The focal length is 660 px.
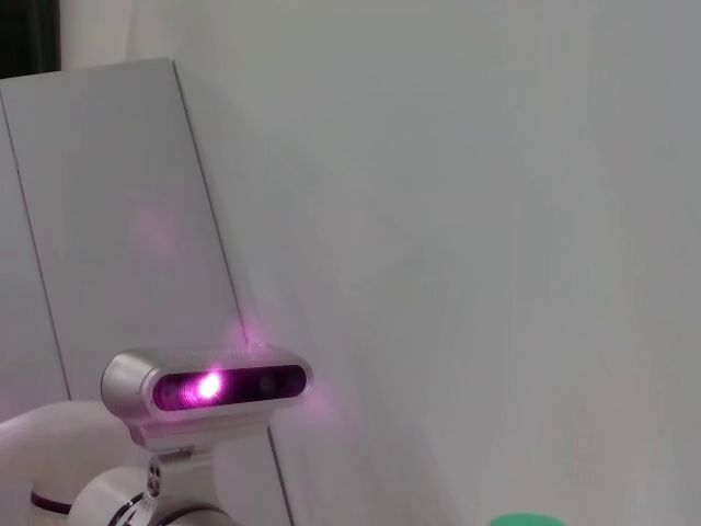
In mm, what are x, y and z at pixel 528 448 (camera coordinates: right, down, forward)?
(149, 161, 583)

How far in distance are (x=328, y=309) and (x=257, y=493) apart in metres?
0.478

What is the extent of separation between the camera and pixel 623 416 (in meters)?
0.485

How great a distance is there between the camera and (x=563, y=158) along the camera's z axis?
476mm

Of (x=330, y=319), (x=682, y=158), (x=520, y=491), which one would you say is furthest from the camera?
(x=330, y=319)

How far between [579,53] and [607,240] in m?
0.127

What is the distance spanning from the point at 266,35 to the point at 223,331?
0.581 meters

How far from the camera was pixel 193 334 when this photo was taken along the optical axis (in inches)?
49.38

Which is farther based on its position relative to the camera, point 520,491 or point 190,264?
point 190,264

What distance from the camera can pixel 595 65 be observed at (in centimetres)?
43.4

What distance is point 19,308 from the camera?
1.228m

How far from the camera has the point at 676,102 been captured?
15.51 inches

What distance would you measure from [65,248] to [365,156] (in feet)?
2.562

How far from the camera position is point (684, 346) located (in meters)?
0.430

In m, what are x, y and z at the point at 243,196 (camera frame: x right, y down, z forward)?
(-0.191, -0.114, 1.108)

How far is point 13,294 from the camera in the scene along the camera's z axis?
1231 mm

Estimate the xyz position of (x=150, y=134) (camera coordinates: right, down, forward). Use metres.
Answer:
(-0.408, -0.257, 1.313)

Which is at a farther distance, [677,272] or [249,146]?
[249,146]

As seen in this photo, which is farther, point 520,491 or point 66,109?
point 66,109

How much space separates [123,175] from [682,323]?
1.109m

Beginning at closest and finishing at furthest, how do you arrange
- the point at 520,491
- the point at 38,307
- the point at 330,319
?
the point at 520,491 → the point at 330,319 → the point at 38,307

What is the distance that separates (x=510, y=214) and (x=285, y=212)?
1.560 feet

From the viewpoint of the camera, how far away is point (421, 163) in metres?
0.624
